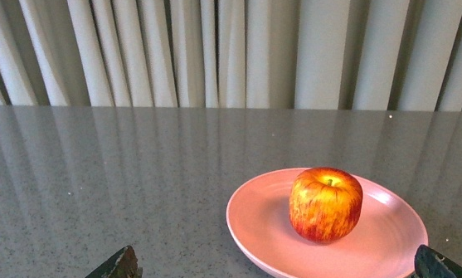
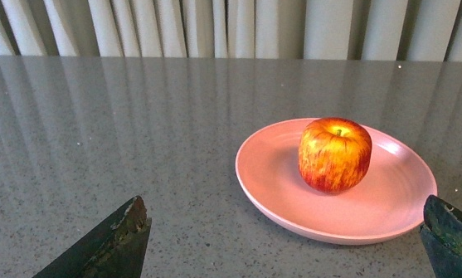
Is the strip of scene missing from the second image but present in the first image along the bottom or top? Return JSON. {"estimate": "top"}
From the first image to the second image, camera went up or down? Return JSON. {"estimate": "down"}
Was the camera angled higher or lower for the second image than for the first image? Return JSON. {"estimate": "lower"}
